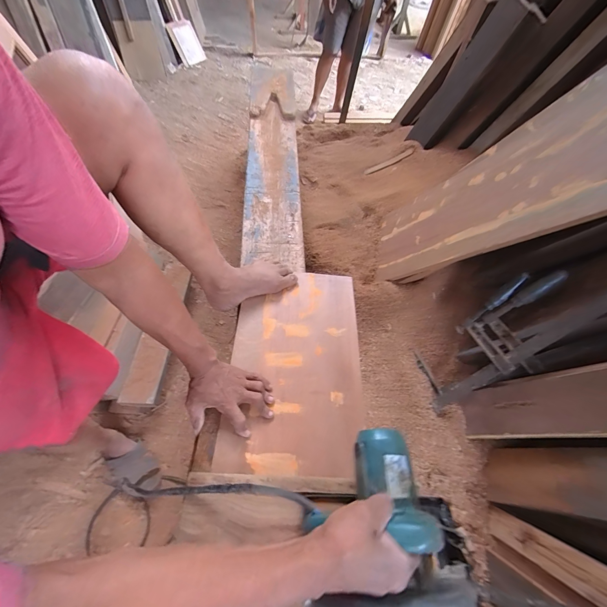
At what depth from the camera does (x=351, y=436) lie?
0.528m

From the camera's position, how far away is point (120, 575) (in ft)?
0.805

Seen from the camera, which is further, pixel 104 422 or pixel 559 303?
pixel 104 422

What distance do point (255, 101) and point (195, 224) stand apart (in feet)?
2.840

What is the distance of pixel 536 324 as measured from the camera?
2.190 ft

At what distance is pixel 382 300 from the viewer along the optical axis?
0.902m

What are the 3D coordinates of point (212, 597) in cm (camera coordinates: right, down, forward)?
(-7.6, 24.8, 24.0)

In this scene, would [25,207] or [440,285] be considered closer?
[25,207]

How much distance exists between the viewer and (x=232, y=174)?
70.25 inches

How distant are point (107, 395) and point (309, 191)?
1106mm

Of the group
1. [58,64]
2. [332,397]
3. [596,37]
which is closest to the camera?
[58,64]

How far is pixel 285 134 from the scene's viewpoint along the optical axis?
1041 millimetres

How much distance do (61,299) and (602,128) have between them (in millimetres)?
1512

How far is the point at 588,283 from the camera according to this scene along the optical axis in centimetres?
59.0

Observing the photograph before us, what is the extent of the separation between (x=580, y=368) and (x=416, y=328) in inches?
15.09

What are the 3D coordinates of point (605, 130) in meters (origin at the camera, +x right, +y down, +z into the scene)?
(0.642, -0.368, 0.605)

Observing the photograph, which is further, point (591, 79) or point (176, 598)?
point (591, 79)

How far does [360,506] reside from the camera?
0.314 meters

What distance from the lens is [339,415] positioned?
55.5 cm

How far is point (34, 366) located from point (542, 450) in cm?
105.0

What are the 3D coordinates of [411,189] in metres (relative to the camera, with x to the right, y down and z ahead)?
(0.415, -0.436, 1.090)

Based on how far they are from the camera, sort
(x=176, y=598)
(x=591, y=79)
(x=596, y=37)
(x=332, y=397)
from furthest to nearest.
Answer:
1. (x=596, y=37)
2. (x=591, y=79)
3. (x=332, y=397)
4. (x=176, y=598)

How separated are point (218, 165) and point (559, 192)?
1.842 m
